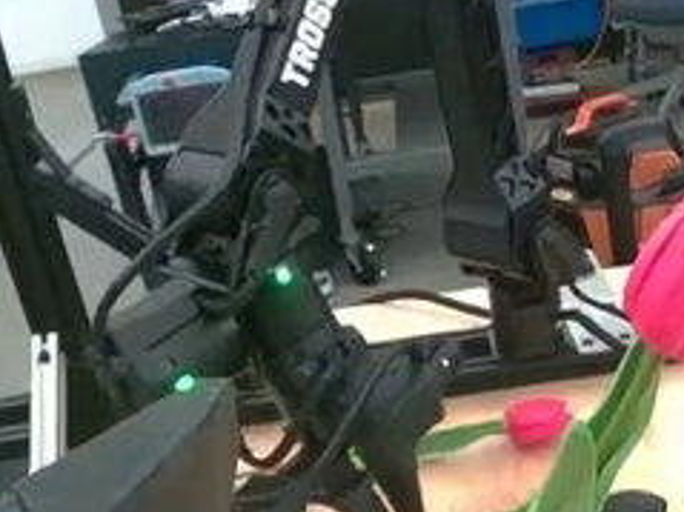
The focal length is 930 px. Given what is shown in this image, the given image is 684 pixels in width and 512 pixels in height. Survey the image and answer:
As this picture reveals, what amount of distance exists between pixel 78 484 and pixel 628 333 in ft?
2.268

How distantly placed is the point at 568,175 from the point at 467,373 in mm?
1568

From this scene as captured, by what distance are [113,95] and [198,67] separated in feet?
0.900

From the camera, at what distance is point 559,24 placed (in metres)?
3.831

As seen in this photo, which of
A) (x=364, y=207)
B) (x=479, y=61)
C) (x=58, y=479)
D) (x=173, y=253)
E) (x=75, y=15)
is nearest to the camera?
(x=58, y=479)

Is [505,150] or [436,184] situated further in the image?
[436,184]

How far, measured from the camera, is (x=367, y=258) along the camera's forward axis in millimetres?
2885

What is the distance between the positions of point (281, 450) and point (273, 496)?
0.043 meters

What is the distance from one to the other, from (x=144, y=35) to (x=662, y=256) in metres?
2.676

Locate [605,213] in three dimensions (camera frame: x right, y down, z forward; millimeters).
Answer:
(623, -101, 2146)

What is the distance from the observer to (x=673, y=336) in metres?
0.219

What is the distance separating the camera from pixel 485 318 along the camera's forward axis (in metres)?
0.804

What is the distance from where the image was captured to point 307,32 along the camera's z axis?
0.513 meters

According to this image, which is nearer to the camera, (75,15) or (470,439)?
(470,439)

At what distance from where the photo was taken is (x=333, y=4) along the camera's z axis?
52.6cm

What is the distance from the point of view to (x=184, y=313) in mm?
489

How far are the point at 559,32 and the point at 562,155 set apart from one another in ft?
6.011

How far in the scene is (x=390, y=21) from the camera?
3.352 meters

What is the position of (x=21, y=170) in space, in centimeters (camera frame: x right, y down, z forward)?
(-22.5, -6.1, 66.5)

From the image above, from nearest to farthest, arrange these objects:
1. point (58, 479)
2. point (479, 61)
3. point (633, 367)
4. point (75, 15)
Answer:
point (58, 479) < point (633, 367) < point (479, 61) < point (75, 15)

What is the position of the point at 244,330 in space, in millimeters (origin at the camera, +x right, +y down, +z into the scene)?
(-53, 42, 522)

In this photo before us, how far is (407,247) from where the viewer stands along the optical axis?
9.994ft

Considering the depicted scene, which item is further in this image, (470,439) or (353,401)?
(470,439)
